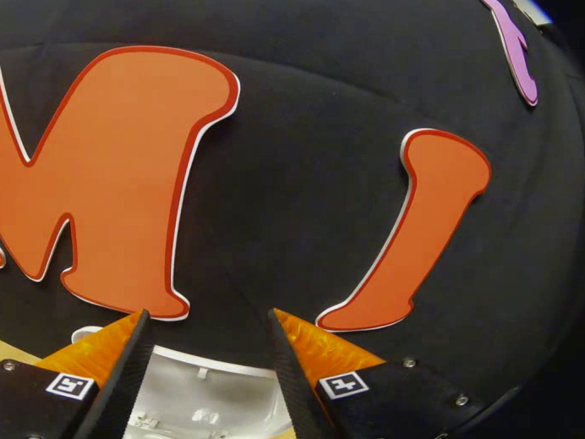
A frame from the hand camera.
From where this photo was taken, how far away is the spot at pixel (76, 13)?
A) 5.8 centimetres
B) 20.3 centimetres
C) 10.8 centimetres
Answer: C)
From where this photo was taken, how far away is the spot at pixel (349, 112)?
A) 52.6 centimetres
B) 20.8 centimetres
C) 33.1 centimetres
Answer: B)
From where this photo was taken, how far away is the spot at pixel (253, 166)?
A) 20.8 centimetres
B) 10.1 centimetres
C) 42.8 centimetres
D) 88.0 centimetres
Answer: A)
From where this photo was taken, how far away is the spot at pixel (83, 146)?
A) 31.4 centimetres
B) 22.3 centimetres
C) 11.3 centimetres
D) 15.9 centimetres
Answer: D)
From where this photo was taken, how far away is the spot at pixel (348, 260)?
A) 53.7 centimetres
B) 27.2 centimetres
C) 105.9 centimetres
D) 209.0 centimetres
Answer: B)
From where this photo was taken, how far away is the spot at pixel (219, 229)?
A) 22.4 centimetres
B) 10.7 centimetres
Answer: A)
